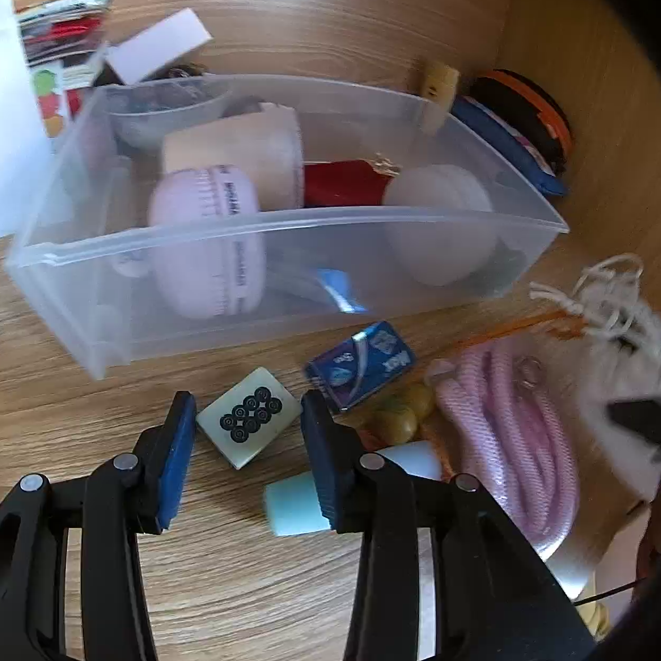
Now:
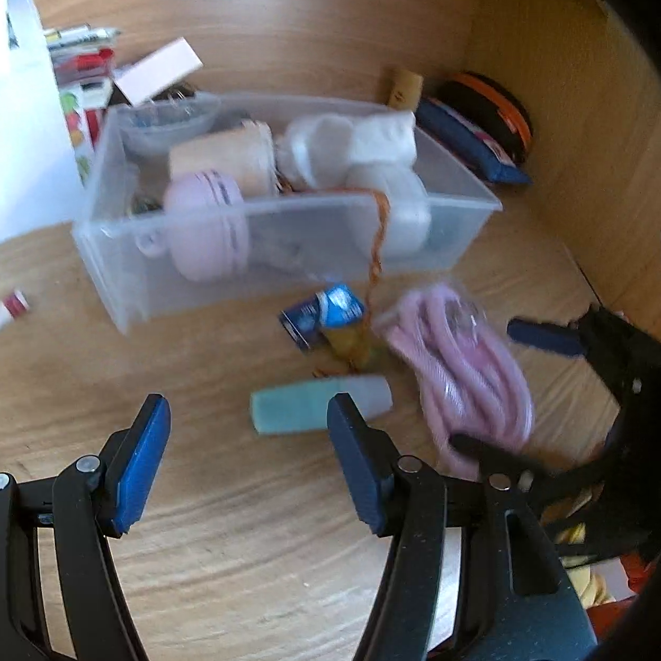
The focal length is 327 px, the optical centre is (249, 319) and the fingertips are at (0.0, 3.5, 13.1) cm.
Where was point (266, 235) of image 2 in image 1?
[288, 255]
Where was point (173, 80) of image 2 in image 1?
[177, 57]
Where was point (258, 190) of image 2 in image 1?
[280, 194]
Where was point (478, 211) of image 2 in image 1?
[541, 233]
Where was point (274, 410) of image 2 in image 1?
[291, 498]
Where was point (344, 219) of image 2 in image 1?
[387, 237]
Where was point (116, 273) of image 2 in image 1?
[84, 306]
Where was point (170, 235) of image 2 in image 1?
[155, 254]
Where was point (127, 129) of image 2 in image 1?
[119, 115]
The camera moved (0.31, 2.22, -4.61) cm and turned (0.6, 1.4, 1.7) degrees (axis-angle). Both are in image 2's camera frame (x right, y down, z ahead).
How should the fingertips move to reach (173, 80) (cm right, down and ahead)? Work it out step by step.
In image 1: (177, 57)
Lens distortion: too large to triangulate
Estimated depth: about 21.7 cm
Right of the camera: about -6.4 cm
Down from the camera: about -20.3 cm
Offset = (right, down, depth) - fingertips = (-6.4, -20.3, 21.7) - (0.0, 3.5, 13.1) = (-6.4, -23.8, 8.6) cm
Would the fingertips close on that exact spot? no
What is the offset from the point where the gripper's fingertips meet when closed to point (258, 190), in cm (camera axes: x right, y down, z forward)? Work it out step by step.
In image 1: (280, 194)
Lens distortion: small
With the camera's turn undone = (280, 194) rotated by (-0.6, -1.4, -1.7) degrees = (268, 197)
Shift in x = 268 - 258 = 10 px
Pixels from centre = 268 - 249 = 19 px
Depth = (focal length * move right - pixels from centre * move ahead) / shift = (327 * 0.31 - 19 * (-4.61)) / 10 = (101.37 - (-87.59)) / 10 = 188.96 / 10 = 18.9 cm
Right of the camera: about 0.6 cm
Down from the camera: about -7.9 cm
Offset = (right, down, depth) - fingertips = (0.6, -7.9, 18.9) - (0.0, 3.5, 13.1) = (0.6, -11.4, 5.8) cm
Would the fingertips close on that exact spot? no
